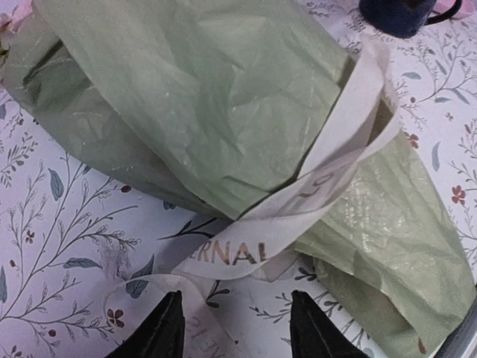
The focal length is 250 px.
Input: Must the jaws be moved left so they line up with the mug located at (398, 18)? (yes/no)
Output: No.
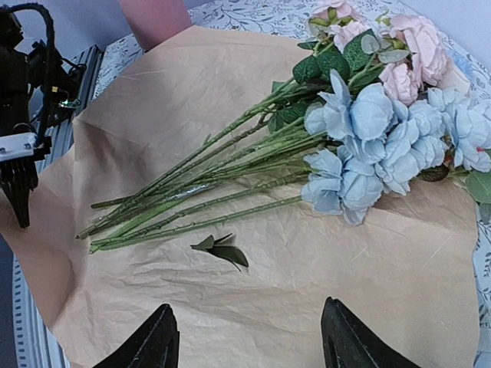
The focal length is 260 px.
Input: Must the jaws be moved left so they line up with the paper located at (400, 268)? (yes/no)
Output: No.
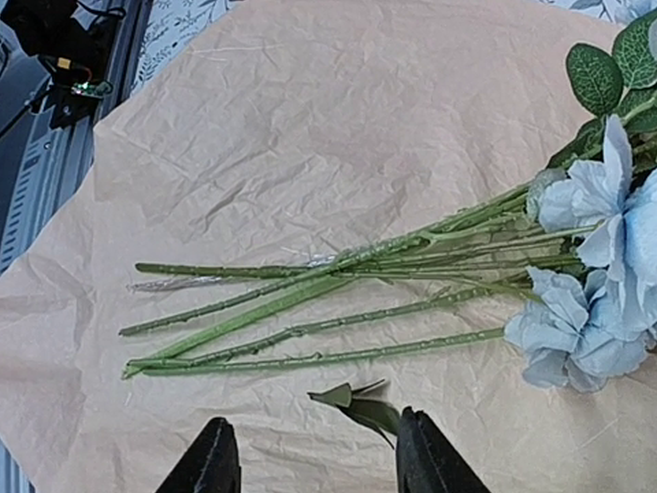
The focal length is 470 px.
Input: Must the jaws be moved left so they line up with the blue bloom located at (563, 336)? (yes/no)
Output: No.
